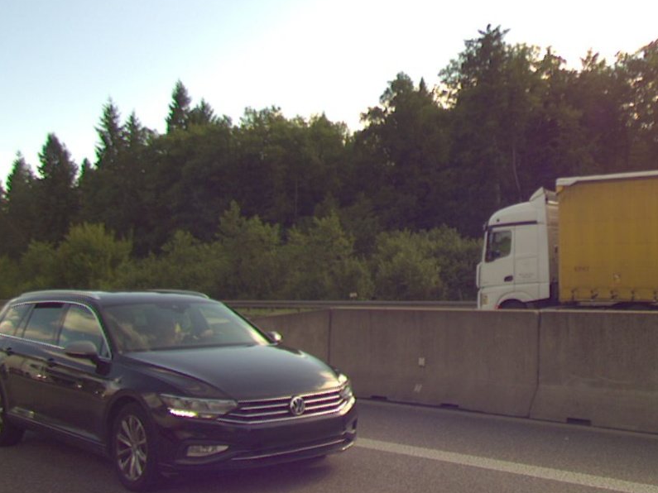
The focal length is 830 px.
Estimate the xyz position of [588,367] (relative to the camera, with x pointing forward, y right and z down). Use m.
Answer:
(8.40, 2.74, 1.24)

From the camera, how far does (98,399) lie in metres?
6.69

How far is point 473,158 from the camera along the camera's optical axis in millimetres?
74892

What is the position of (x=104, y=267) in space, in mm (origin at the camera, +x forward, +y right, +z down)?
(64476, -16389, 1585)

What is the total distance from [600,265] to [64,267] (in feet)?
174

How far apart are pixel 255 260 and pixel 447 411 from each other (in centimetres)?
4246

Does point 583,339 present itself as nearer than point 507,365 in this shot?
Yes

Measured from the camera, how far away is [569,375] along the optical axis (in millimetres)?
8588

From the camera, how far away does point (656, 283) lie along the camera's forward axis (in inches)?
733

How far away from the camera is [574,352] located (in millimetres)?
8543

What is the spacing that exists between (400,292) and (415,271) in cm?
135

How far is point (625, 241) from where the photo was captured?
19259 millimetres

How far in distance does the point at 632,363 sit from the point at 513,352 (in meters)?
1.52

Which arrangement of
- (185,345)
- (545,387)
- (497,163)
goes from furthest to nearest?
(497,163)
(545,387)
(185,345)

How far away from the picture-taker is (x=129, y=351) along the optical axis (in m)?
8.04

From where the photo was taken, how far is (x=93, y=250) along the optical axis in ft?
213

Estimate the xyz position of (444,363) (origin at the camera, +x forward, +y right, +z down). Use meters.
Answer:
(9.90, 1.43, 1.38)

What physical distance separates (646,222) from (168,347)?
14.1 m

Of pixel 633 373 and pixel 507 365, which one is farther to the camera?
pixel 507 365

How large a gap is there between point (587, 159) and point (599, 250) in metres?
60.7

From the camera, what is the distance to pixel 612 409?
8.09 meters

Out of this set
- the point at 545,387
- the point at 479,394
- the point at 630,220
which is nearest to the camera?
the point at 545,387

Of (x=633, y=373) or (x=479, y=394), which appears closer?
(x=633, y=373)
